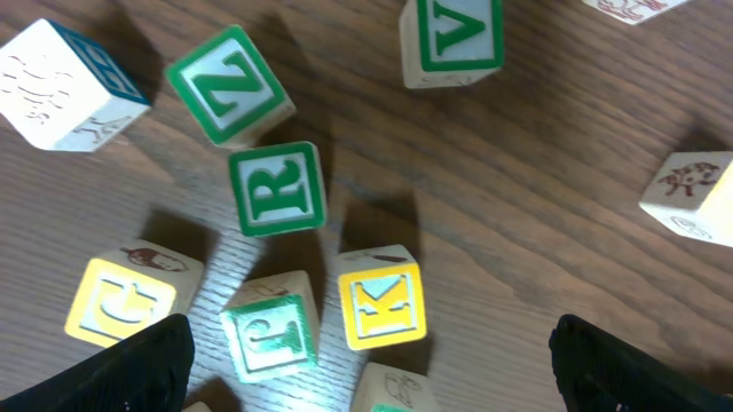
Tell me if the green block seen at [276, 173] is on the right or left side of the gripper as shown in the photo. left
Is the small cube seen at [380, 284] situated farther than 8 cm from the tips of the gripper's fingers, straight-line? (yes/no) no
What's the vertical direction in the image for the gripper to approach the green block seen at [276, 173]? up
